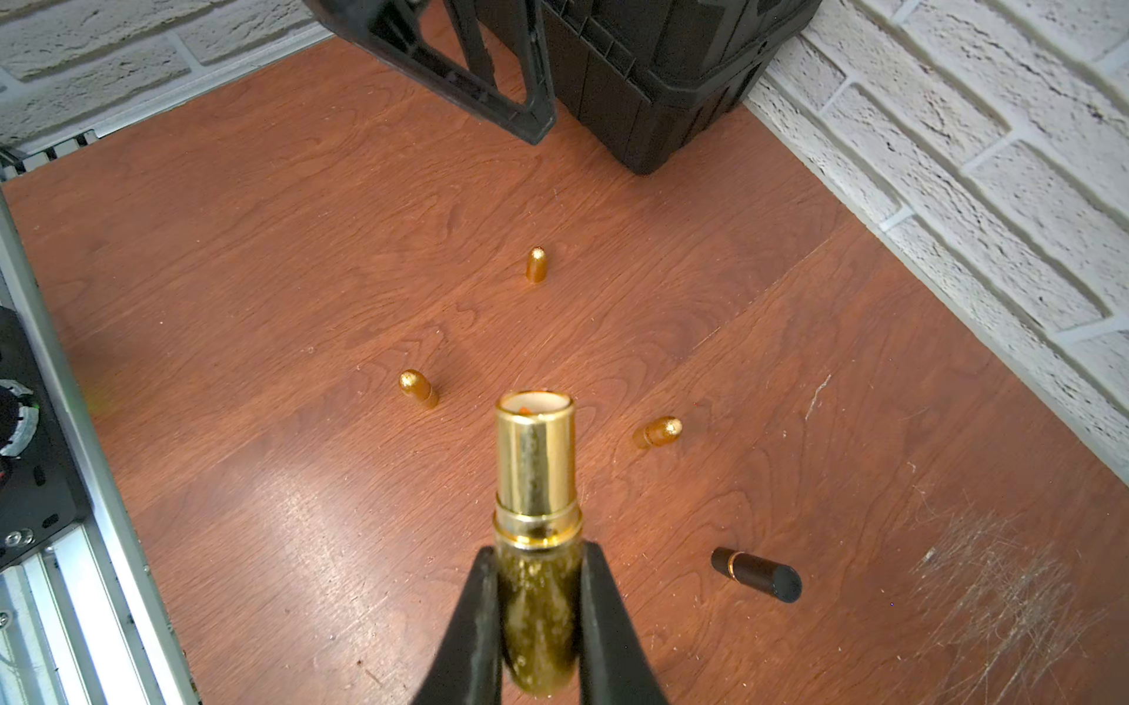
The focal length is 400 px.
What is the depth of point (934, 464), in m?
0.356
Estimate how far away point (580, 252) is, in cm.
39.6
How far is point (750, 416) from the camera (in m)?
0.359
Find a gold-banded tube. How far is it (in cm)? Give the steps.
Location: (538, 520)
Edges: (495, 543), (581, 543)
Span in pixels = 581 − 495 = 86 px
Actual span ≈ 1.6 cm
Depth = focal length × actual span / span in pixels = 400 × 1.6 / 86 = 7.4 cm
